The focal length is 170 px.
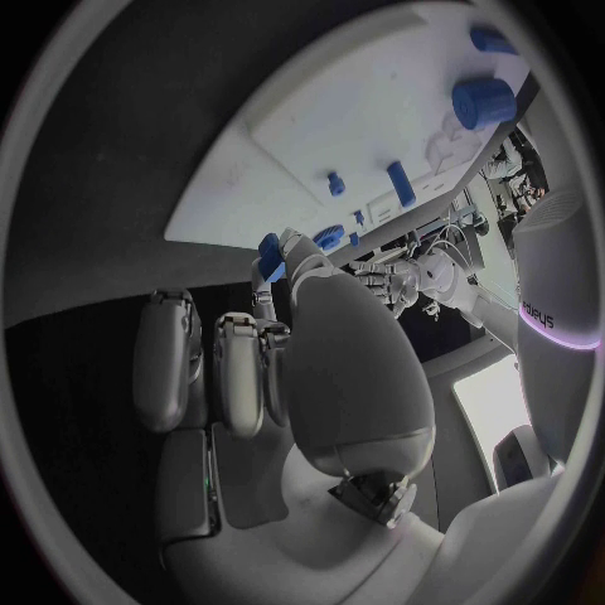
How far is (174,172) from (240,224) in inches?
3.37

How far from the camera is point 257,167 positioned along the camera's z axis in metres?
0.11

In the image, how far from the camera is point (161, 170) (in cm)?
7.5

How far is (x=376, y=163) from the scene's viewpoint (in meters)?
0.12

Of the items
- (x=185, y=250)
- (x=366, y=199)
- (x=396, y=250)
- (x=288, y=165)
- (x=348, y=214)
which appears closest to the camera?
(x=288, y=165)

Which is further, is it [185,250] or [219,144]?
[185,250]

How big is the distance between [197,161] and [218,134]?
0.02 metres

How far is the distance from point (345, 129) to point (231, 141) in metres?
0.07

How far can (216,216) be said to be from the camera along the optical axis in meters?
0.14

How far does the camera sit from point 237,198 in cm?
12.8

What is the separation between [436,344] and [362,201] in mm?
2864

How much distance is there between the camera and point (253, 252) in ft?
0.86

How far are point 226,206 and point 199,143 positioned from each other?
0.06 meters

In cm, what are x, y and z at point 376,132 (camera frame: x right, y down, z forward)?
(5.6, -9.6, 9.1)

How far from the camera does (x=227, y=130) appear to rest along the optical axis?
7.4 cm

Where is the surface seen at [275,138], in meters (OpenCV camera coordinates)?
(-0.012, -0.072, 0.076)

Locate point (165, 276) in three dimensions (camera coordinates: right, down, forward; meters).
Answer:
(-0.178, -0.027, 0.186)

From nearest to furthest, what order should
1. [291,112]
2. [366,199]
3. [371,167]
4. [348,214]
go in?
[291,112] → [371,167] → [366,199] → [348,214]

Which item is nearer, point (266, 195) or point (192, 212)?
point (192, 212)

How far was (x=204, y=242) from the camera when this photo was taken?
6.37 inches

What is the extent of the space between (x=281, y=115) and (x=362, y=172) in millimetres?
98

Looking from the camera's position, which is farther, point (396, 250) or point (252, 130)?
point (396, 250)

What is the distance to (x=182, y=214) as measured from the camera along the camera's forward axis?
0.11 metres
